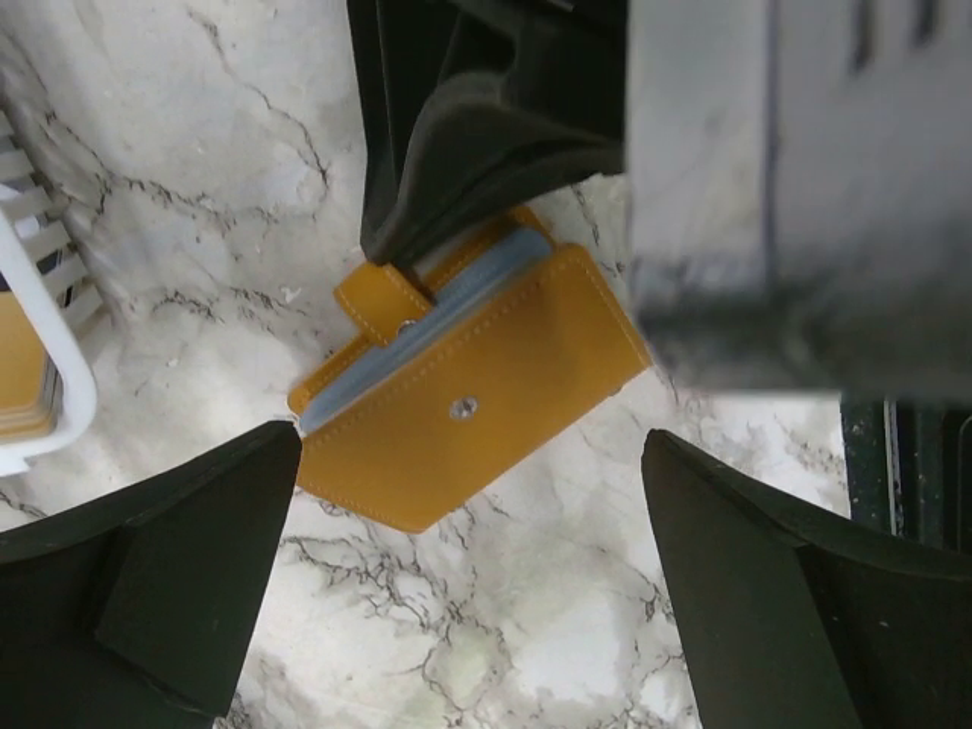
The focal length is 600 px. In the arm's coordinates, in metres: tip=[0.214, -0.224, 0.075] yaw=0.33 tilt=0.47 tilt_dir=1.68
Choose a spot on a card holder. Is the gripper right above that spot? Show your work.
Card holder: at (521, 337)
Spot straight below the gripper: (459, 405)
Gap right in the image ≈ 0.018 m
Gap up in the image ≈ 0.019 m
Image right, in the arm's axes = (cos(yaw), sin(yaw)) = (cos(0.33), sin(0.33)) = (0.946, 0.324)
Image up, in the arm's axes = (-sin(yaw), cos(yaw)) = (-0.324, 0.946)
Move = gap right × image right + gap up × image up = 0.018 × (0.946, 0.324) + 0.019 × (-0.324, 0.946) = (0.011, 0.024) m
New position = tip + move = (0.214, -0.224) + (0.011, 0.024) = (0.225, -0.200) m
Length of the move = √(0.011² + 0.024²) = 0.026 m
Lined up (within 0.02 m)? 0.026 ≥ 0.02, so no
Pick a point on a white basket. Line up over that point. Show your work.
White basket: at (38, 292)
Spot straight below the gripper: (459, 405)
Gap right in the image ≈ -0.098 m
Gap up in the image ≈ 0.039 m
Image right, in the arm's axes = (cos(yaw), sin(yaw)) = (cos(0.33), sin(0.33)) = (0.946, 0.324)
Image up, in the arm's axes = (-sin(yaw), cos(yaw)) = (-0.324, 0.946)
Move = gap right × image right + gap up × image up = -0.098 × (0.946, 0.324) + 0.039 × (-0.324, 0.946) = (-0.105, 0.005) m
New position = tip + move = (0.214, -0.224) + (-0.105, 0.005) = (0.109, -0.219) m
Length of the move = √((-0.105)² + 0.005²) = 0.105 m
Already lined up (within 0.02 m)? 0.105 ≥ 0.02, so no
